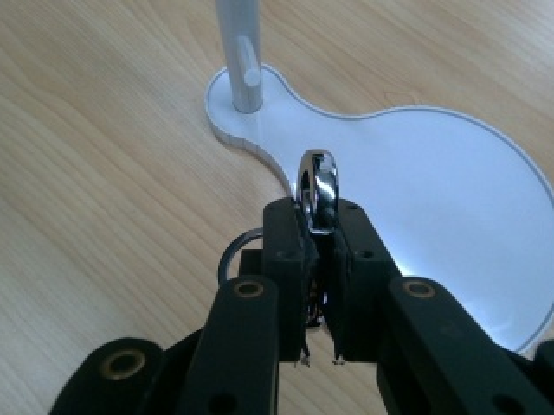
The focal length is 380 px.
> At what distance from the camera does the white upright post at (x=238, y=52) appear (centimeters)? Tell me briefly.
It's 19cm away.
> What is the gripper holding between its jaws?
A shiny metal ring
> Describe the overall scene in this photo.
A black gripper reaches over a surface with a light wood grain, with a small shiny item between its jaws. Beyond it is a flat, pale base with a curvy outline, wide and round at one end and narrow at the other. An upright post with a short peg on its side rises from the narrow end.
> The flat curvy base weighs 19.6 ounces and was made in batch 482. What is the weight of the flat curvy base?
19.6 ounces
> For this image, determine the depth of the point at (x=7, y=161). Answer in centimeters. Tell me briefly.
It's 26cm away.
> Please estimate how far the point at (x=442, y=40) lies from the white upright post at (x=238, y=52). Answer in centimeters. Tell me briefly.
They're about 18cm apart.
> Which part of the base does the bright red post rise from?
The post is not red but white or pale grey, and it rises from the narrow end of the base.
